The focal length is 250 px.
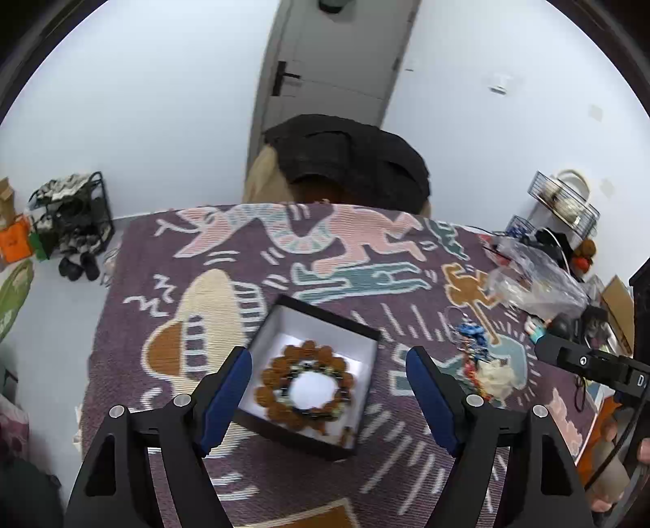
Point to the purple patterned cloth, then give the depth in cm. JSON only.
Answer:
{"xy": [171, 252], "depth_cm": 30.5}

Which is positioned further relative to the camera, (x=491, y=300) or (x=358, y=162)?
(x=358, y=162)

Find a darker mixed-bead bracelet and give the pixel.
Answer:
(309, 366)

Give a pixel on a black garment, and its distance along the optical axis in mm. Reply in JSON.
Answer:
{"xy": [354, 163], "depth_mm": 594}

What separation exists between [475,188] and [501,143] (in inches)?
10.40

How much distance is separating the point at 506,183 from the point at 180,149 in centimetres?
173.1

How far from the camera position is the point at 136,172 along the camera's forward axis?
1.124m

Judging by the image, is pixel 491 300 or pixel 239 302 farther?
pixel 491 300

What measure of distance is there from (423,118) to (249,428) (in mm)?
1577

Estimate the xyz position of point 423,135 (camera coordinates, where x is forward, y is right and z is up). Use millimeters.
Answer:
(1185, 553, 847)

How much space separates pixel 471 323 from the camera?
34.7 centimetres

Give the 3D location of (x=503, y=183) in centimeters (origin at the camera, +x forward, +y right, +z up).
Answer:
(80.6, 75.1, 42.1)

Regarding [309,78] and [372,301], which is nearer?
[372,301]

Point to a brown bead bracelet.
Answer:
(271,378)

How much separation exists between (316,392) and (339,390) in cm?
2.2

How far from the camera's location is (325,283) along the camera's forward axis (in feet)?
1.106

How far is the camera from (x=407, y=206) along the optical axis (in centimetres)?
62.6

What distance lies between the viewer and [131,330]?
207 mm

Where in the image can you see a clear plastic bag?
[536, 284]

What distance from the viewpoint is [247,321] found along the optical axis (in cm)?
26.5

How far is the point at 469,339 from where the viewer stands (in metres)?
0.307

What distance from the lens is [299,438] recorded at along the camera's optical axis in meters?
0.149
